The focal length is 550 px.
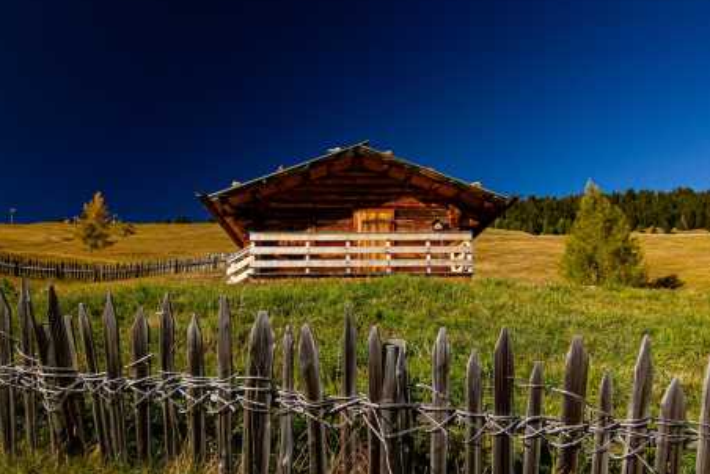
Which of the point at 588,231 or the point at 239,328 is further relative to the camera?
the point at 588,231

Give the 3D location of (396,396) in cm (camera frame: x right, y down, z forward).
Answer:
(32, 122, 414)

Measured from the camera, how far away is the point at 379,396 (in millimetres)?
4155

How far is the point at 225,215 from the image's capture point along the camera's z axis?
22.7 meters

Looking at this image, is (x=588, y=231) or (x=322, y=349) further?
(x=588, y=231)

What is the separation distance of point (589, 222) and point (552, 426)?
33.8 metres

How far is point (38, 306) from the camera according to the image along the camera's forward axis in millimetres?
12881

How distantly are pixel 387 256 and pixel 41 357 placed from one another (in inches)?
692

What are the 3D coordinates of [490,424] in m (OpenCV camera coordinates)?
(0.97, 1.34, 3.89)

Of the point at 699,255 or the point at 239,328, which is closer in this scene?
the point at 239,328

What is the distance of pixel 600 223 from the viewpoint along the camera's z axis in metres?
34.5

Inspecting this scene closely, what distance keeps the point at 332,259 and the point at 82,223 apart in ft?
194

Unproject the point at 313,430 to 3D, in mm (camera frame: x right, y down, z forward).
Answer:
(-330, 1541, 4316)

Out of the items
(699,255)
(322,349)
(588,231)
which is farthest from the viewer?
(699,255)

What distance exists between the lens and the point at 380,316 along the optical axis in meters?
11.0

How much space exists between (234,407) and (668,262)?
61.2 metres

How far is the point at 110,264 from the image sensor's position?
44.8 m

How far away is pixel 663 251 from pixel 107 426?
232 feet

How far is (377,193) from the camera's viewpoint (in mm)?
23369

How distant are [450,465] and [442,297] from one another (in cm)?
798

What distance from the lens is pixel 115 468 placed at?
191 inches

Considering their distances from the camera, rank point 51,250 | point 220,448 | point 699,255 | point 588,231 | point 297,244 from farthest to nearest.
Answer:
point 51,250 → point 699,255 → point 588,231 → point 297,244 → point 220,448

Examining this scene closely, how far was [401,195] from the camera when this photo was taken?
926 inches
